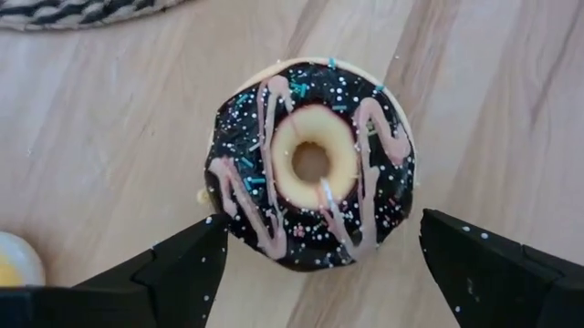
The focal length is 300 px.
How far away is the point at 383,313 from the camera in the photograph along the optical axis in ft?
0.43

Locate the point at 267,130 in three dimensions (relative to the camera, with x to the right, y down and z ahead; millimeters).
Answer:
(-9, -13, 101)

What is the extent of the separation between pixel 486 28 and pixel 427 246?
10.9 cm

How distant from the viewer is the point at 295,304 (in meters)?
0.13

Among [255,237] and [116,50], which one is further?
[116,50]

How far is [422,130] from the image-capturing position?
13.5cm

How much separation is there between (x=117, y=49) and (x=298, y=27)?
0.283ft

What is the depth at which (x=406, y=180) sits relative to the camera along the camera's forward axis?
10.1cm

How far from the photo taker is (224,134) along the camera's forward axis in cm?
10.3

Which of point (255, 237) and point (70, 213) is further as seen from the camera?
point (70, 213)

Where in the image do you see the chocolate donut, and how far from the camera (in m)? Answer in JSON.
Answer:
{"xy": [310, 164], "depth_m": 0.109}

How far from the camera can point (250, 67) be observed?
0.451 ft

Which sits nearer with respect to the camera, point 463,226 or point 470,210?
point 463,226

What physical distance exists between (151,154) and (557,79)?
19.1cm

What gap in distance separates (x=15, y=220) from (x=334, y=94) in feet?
0.51

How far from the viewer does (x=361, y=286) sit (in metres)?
0.13

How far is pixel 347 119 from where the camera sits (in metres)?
0.10

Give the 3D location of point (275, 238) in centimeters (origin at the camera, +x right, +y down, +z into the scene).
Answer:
(-0.6, 2.4, 9.8)
